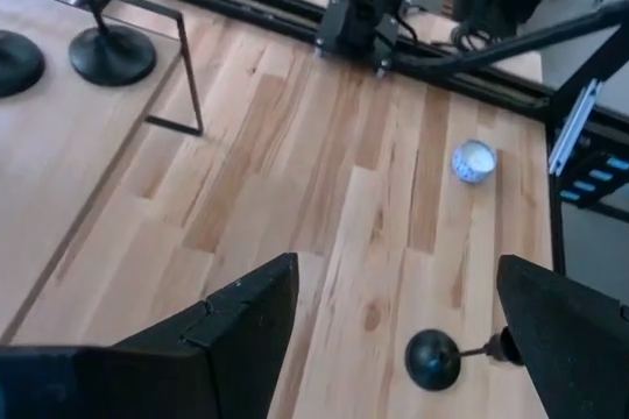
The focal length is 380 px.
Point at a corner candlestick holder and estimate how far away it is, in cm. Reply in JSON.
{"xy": [111, 50], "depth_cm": 32.9}
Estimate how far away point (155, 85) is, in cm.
34.6
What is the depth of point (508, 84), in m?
0.684
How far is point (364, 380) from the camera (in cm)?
42.2
